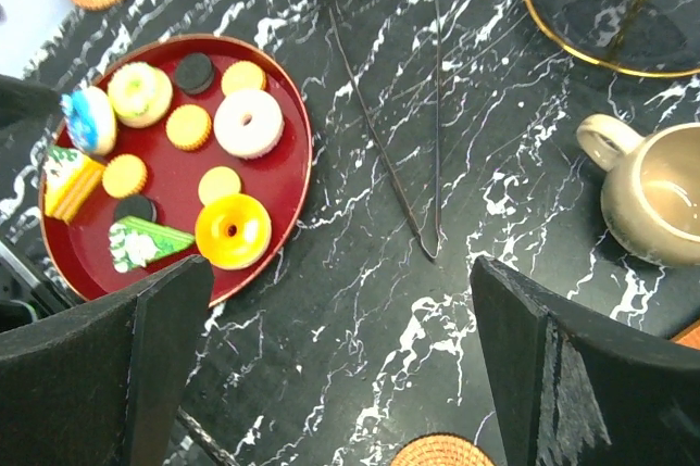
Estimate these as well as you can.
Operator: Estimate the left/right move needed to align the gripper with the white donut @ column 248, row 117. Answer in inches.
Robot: From here, 4.0 inches to the left.
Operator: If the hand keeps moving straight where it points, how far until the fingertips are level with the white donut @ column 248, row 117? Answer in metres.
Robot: The white donut @ column 248, row 117 is 0.291 metres ahead.
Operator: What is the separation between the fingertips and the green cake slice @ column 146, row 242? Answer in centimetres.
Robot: Around 34.3 centimetres to the green cake slice @ column 146, row 242.
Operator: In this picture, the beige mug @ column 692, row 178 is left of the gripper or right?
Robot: Right, as far as I can tell.
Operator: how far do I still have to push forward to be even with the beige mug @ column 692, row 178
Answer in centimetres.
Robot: About 16.5 centimetres.
